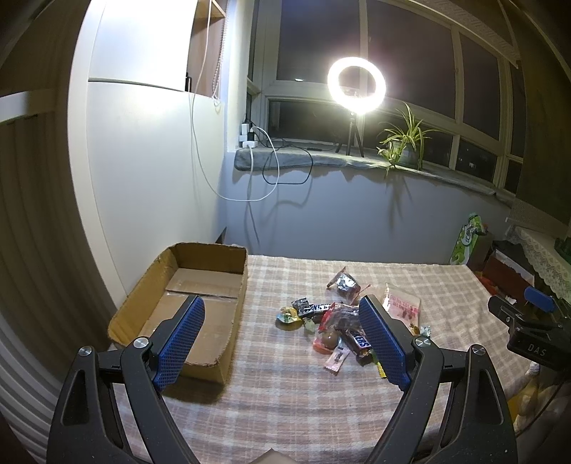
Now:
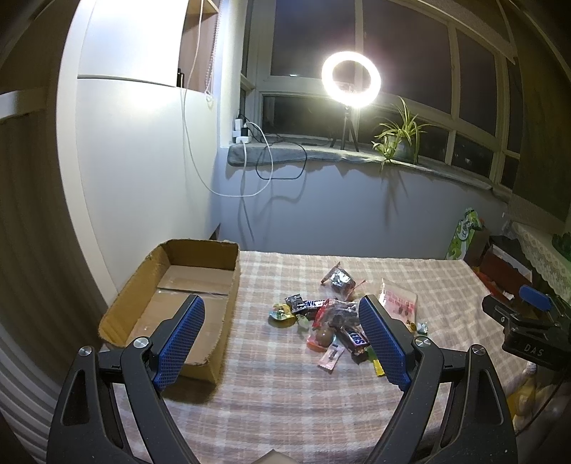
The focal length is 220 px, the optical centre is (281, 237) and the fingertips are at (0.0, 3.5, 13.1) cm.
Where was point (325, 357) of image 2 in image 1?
[331, 360]
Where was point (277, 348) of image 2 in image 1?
[285, 350]
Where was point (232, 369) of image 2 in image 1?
[240, 371]
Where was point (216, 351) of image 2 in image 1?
[225, 353]
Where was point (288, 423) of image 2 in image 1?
[295, 423]
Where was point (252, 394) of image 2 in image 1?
[260, 394]
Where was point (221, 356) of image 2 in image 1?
[229, 357]
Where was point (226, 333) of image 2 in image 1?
[234, 335]
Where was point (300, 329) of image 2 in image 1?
[307, 332]
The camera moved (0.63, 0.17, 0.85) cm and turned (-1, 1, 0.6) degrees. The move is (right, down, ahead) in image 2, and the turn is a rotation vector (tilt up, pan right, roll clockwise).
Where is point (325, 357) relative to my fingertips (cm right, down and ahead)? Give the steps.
Match in image 1: (331, 360)
Lens distortion: too large to triangulate
Depth by eye ≈ 26.8 cm
Right of the camera ≈ 6.2 cm
Down from the camera ≈ 16.7 cm
From the fingertips = (right, down, depth) - fingertips = (6.2, 16.7, 26.8) - (0.0, 3.5, 13.1) = (6.2, 13.2, 13.7) cm
Between the fingers? no
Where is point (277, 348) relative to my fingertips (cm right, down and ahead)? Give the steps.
Match in image 1: (285, 350)
Lens distortion: small
Without the rotation = (285, 350) rotated by (1, -1, -0.6) degrees = (282, 345)
Parallax in x = 282 - 277 = 5 px, too small to triangulate
Depth by eye ≈ 28.3 cm
Right of the camera ≈ -0.5 cm
Down from the camera ≈ 15.6 cm
From the fingertips = (right, down, depth) - fingertips = (-0.5, 15.6, 28.3) - (0.0, 3.5, 13.1) = (-0.5, 12.1, 15.2) cm
Between the fingers? no
